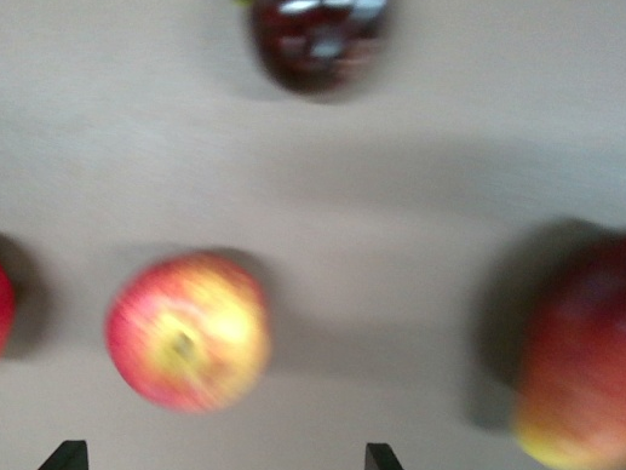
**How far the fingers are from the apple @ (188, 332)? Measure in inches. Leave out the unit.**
2.4

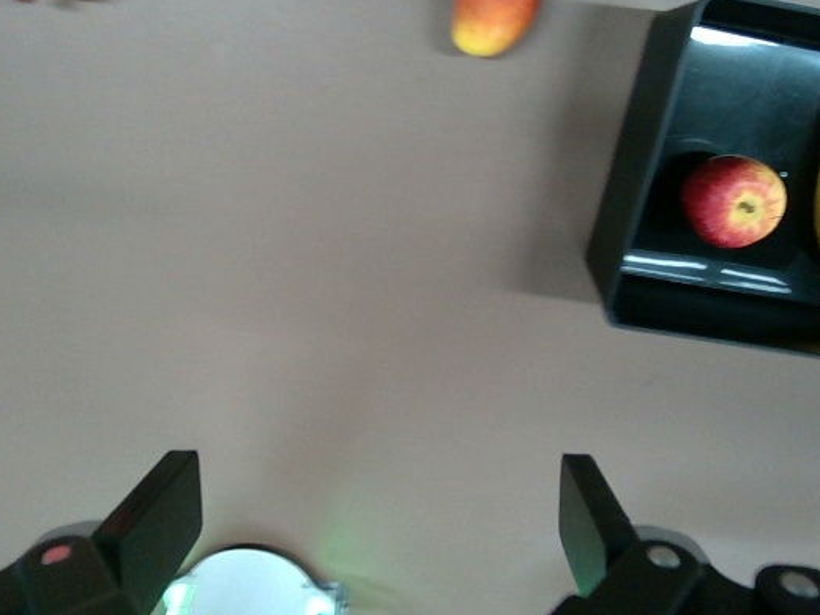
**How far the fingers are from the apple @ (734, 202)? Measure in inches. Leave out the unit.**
16.1

